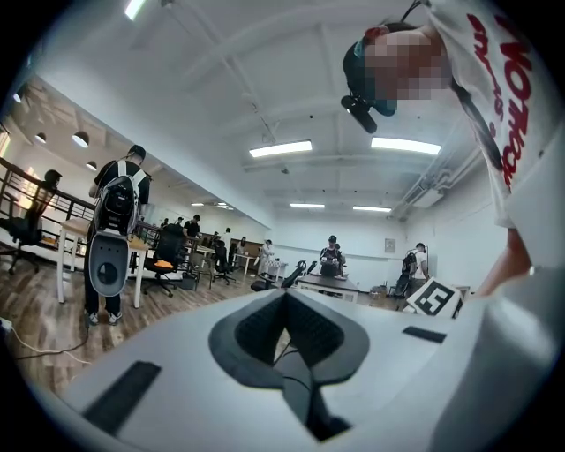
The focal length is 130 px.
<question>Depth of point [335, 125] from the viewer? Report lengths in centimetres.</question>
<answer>217.6 cm</answer>
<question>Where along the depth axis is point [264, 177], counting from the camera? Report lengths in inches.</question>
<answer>165.8 in</answer>
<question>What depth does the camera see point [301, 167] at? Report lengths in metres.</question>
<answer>3.207 m</answer>
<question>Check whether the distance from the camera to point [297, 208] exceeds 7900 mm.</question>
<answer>nope</answer>
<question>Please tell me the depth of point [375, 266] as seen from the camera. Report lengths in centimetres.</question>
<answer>413.7 cm</answer>
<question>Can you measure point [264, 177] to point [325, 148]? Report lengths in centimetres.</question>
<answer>215.9 cm</answer>
